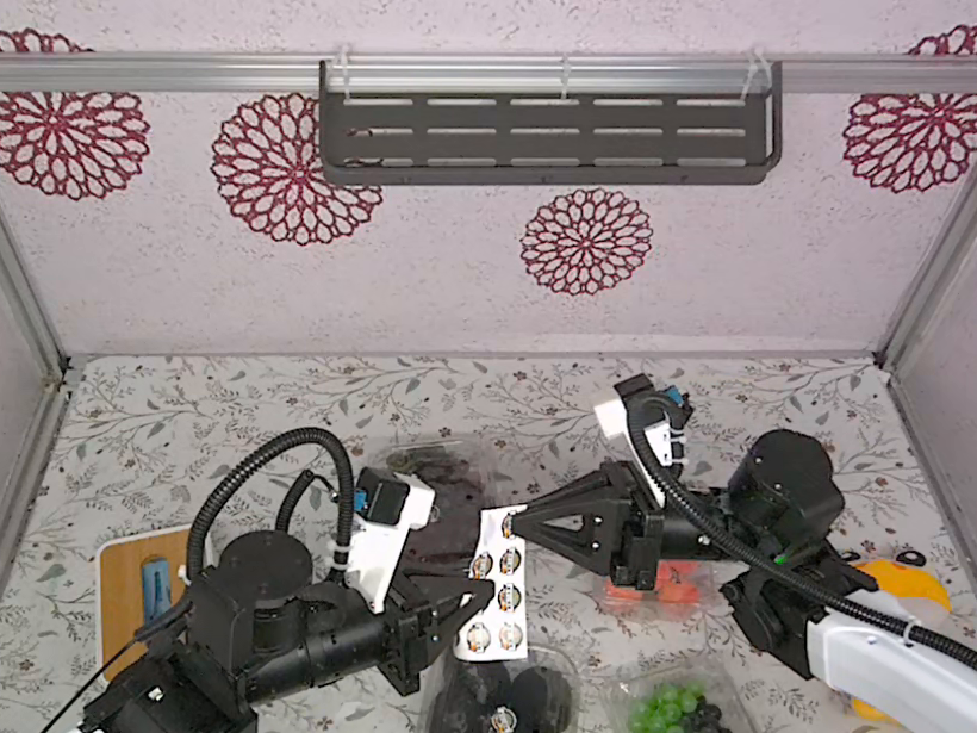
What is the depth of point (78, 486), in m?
1.10
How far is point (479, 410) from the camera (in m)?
1.19
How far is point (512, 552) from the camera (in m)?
0.67
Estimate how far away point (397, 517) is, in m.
0.60
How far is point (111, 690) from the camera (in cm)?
53.4
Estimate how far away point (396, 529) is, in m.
0.60
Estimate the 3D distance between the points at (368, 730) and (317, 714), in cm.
5.6
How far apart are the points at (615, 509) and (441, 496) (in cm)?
37.7
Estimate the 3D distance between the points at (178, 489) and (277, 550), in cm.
60.2
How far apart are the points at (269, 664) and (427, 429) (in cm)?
61.4
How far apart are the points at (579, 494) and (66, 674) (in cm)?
61.0
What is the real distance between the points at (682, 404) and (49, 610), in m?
0.74
